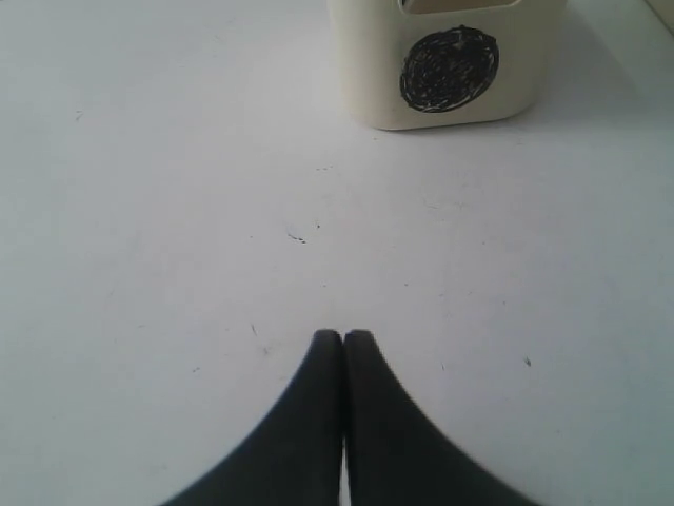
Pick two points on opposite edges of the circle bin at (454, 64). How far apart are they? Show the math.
Actual size ≈ 14.6 cm
Edge pixels: (339, 64), (546, 64)
Size in pixels = 546 - 339 = 207 px
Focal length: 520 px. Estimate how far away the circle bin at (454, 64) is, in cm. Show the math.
Distance from the camera = focal length * actual size / size in pixels = 520 * 14.6 / 207 = 36.7 cm
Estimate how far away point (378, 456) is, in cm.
7.0
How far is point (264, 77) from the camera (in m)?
0.48
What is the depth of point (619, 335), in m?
0.26
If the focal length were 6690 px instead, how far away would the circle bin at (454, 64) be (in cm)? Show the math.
Distance from the camera = focal length * actual size / size in pixels = 6690 * 14.6 / 207 = 471.9 cm
